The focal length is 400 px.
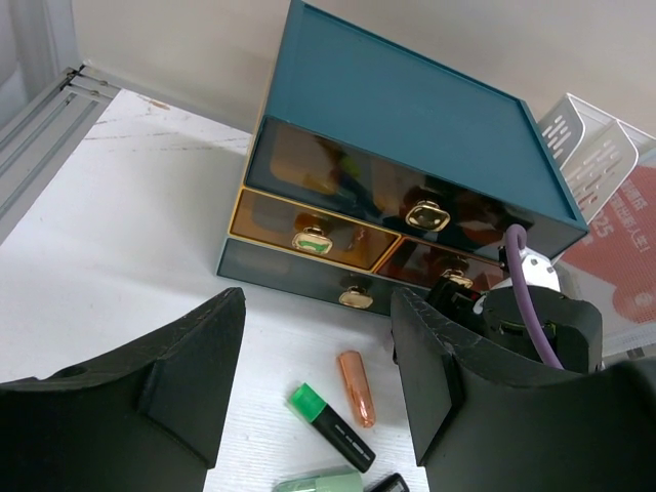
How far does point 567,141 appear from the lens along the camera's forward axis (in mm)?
464

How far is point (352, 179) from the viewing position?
1.125ft

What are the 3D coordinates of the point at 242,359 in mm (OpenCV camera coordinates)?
(-94, 114, 423)

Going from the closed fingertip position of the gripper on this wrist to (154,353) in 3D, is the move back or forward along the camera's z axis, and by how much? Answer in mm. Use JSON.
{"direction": "back", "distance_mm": 64}

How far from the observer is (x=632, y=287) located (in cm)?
48.4

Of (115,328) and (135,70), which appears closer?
(115,328)

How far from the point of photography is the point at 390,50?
45.7 cm

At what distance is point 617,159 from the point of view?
490 millimetres

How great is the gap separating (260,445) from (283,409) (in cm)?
4.1

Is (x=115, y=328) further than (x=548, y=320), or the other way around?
(x=115, y=328)

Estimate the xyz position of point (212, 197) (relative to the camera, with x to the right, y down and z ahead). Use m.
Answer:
(-0.158, -0.073, 0.536)

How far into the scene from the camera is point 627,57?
54.8cm

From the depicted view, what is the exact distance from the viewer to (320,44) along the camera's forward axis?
40.1 centimetres

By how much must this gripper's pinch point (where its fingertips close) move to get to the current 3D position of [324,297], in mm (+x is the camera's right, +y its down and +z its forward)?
(-2, 40, 343)

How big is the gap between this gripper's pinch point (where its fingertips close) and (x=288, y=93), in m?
0.230

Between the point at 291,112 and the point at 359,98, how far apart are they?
0.278ft

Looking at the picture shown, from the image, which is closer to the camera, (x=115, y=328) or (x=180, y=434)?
(x=180, y=434)

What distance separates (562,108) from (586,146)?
80 millimetres

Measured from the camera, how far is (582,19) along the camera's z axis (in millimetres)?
517

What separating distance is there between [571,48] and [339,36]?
34.4 centimetres

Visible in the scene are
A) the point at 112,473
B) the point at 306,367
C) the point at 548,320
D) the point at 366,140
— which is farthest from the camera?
the point at 306,367

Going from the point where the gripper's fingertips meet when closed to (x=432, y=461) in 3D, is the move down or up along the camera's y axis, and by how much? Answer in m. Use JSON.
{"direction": "down", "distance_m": 0.031}

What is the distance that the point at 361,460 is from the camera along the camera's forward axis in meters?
0.398

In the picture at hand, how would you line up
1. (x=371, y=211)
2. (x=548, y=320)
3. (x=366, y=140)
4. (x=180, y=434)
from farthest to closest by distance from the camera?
(x=371, y=211), (x=366, y=140), (x=548, y=320), (x=180, y=434)

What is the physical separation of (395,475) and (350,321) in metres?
0.176

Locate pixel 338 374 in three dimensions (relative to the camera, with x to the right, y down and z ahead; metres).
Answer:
(0.009, 0.139, 0.455)

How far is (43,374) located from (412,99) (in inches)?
16.94
